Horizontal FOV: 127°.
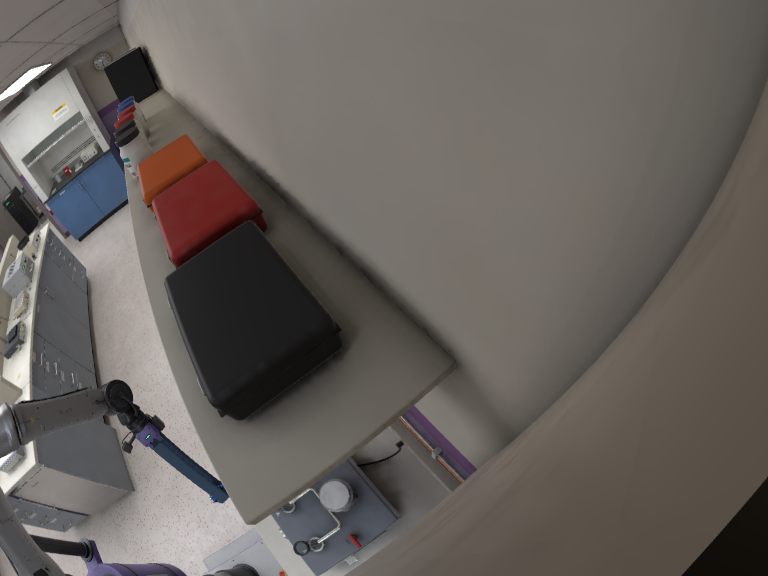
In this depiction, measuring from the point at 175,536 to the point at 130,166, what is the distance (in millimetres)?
2354

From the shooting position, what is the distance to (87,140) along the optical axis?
3.490 meters

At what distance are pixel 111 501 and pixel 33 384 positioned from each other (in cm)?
104.5

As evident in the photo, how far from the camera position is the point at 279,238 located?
18.06 inches

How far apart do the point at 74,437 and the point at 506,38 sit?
9.304 ft

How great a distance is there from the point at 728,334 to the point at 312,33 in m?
0.246

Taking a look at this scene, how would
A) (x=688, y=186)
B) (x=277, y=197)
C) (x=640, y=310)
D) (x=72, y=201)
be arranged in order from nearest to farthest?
(x=688, y=186)
(x=640, y=310)
(x=277, y=197)
(x=72, y=201)

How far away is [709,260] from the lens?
0.042 metres

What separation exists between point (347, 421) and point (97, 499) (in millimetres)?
2797

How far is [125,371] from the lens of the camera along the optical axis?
2.433 meters

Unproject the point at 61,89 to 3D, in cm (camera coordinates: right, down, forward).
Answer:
(-406.6, -250.3, 245.0)

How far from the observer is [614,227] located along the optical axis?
4.31 inches

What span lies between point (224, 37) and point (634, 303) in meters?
0.451

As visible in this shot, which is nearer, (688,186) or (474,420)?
(688,186)

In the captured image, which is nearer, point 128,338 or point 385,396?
point 385,396

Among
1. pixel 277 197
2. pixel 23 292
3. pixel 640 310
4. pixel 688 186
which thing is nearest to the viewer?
pixel 688 186

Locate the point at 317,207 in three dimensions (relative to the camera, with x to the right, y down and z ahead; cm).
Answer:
(-7.8, -9.5, 39.4)

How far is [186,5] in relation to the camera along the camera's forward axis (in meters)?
0.328

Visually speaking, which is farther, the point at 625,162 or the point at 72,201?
the point at 72,201

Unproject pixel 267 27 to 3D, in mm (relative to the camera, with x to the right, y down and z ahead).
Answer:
(-95, -213, 215)

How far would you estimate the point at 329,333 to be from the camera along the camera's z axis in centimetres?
30.9

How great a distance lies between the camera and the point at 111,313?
2870mm

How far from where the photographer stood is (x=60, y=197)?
322.8 centimetres
